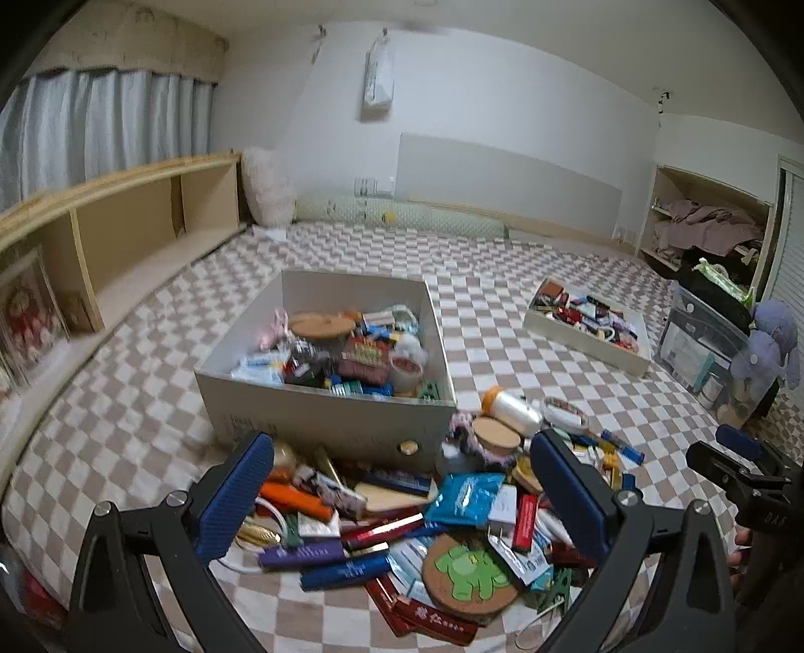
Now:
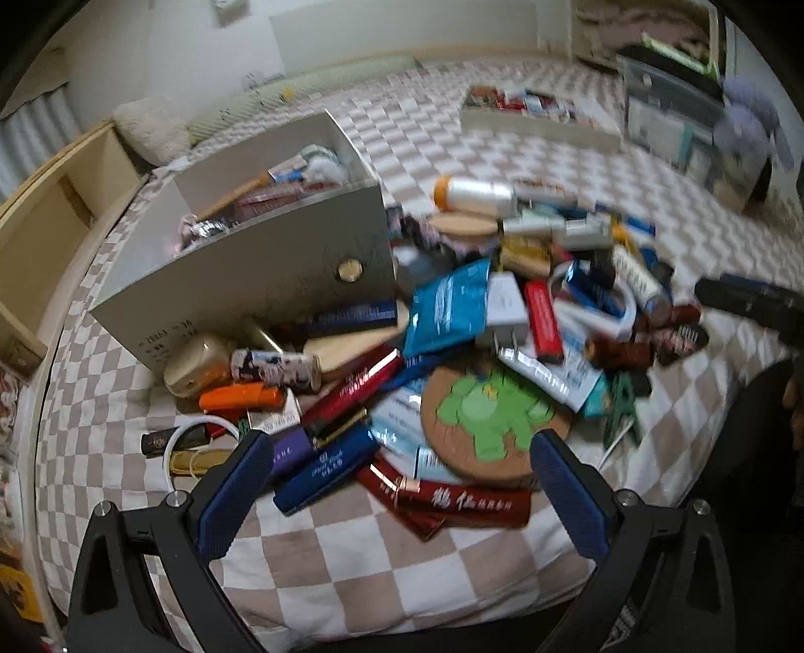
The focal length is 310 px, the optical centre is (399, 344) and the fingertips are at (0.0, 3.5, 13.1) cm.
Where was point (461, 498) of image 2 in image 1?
[433, 616]
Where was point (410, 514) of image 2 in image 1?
[396, 617]
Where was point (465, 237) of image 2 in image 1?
[494, 447]
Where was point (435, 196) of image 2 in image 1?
[484, 400]
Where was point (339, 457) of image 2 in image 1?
[362, 569]
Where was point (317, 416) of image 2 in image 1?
[353, 537]
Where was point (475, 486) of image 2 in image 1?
[444, 612]
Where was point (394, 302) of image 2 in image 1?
[430, 481]
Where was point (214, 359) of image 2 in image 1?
[284, 464]
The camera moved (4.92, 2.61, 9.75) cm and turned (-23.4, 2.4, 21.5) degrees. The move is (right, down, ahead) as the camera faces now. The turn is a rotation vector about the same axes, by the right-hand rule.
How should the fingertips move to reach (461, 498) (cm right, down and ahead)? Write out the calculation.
Same point in image 1: (433, 616)
Lens distortion: too large to triangulate
Depth by eye ≈ 15.6 cm
Right of the camera ≈ 3.5 cm
Down from the camera ≈ 8.6 cm
Offset = (right, down, depth) − fingertips = (3.5, 8.6, 15.6) − (0.0, 3.5, 13.1) = (3.5, 5.1, 2.5) cm
Between the fingers? no
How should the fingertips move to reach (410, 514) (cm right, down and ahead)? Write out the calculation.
Same point in image 1: (396, 617)
Lens distortion: too large to triangulate
Depth by eye ≈ 16.1 cm
Right of the camera ≈ 0.7 cm
Down from the camera ≈ 9.9 cm
Offset = (right, down, depth) − fingertips = (0.7, 9.9, 16.1) − (0.0, 3.5, 13.1) = (0.7, 6.4, 3.0) cm
Between the fingers? no
